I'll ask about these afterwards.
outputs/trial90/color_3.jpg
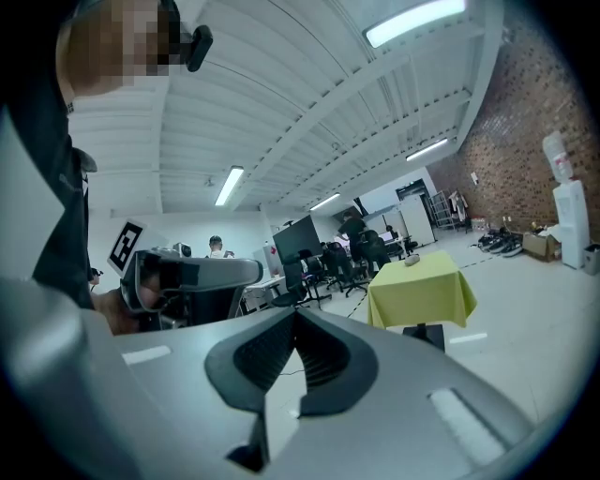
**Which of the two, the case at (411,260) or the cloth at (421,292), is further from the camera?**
The case.

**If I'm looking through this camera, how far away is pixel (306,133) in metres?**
2.0m.

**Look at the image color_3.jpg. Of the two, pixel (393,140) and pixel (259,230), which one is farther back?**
Pixel (259,230).

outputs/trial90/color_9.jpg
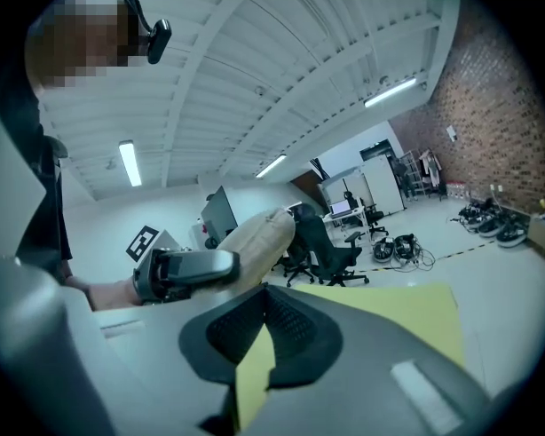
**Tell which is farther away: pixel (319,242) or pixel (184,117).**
Pixel (184,117).

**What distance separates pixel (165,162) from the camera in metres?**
2.0m.

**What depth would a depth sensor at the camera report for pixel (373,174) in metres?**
3.5m.

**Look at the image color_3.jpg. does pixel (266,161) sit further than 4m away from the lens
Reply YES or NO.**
NO.

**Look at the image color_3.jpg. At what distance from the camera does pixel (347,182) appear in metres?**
4.4m.

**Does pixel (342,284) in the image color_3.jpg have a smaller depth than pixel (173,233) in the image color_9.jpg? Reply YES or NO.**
NO.

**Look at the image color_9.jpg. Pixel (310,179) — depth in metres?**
4.7m.

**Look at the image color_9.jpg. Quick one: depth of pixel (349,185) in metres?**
4.1m.

